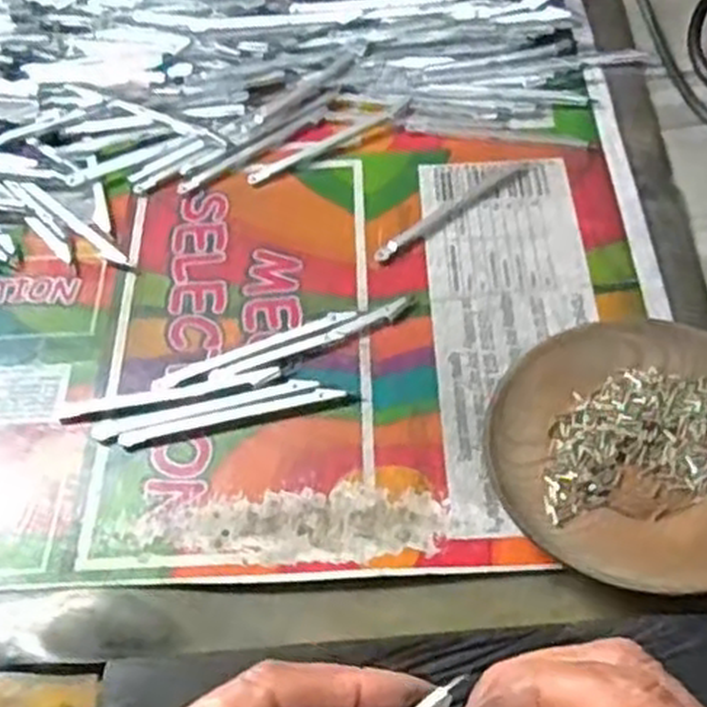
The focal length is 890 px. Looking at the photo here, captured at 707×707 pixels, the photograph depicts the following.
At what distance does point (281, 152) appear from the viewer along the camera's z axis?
1.491 ft

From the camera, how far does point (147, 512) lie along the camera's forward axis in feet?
1.091

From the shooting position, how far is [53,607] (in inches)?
12.16

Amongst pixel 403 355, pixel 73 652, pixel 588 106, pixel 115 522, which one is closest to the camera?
pixel 73 652

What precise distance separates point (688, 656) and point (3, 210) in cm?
35.4

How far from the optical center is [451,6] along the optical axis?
1.585 ft

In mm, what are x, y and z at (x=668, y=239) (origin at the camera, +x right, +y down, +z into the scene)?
(143, -51, 406)

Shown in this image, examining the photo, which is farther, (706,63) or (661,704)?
(706,63)

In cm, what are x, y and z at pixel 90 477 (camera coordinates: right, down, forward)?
(-10.1, 4.9, 34.6)

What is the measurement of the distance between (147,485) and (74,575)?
0.141ft

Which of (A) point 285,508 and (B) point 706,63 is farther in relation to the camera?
(B) point 706,63

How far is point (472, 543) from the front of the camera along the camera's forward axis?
12.50 inches

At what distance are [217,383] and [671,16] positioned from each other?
32.7 centimetres

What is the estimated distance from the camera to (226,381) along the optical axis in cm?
36.9

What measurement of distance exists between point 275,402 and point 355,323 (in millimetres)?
51

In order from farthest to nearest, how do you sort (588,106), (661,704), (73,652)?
(588,106) → (73,652) → (661,704)

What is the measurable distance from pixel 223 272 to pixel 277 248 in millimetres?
28

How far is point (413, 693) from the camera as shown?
8.45 inches

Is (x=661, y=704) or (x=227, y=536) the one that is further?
(x=227, y=536)

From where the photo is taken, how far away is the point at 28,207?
435 mm

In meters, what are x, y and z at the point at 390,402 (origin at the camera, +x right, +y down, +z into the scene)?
(0.015, 0.020, 0.360)

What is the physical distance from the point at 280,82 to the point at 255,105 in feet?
0.064

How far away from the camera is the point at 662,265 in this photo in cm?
39.7
